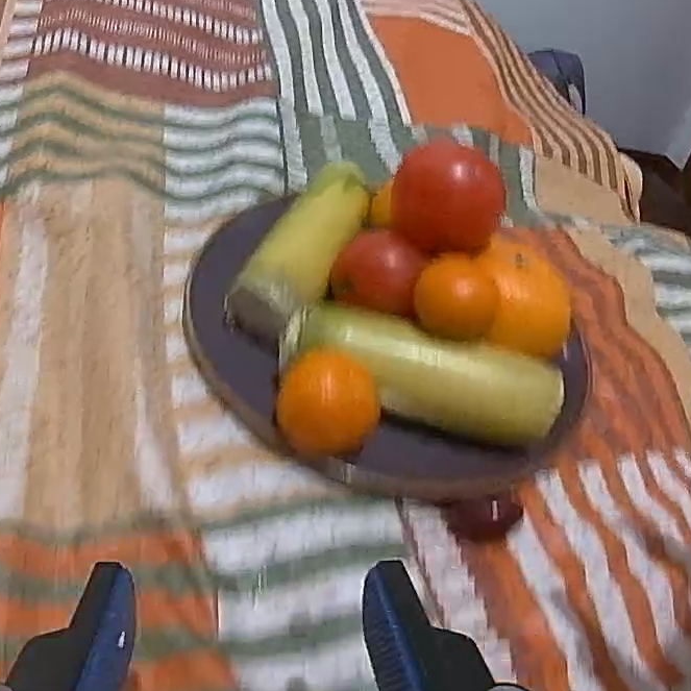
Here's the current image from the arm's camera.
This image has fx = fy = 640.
**Question:** Relative to the plate near (216, 328), is steering to the left a move toward or away from it?
**Answer:** toward

**Question:** Sharing only one half of the picture, right or left, which half would mostly show the plate near (216, 328)?
**Answer:** left

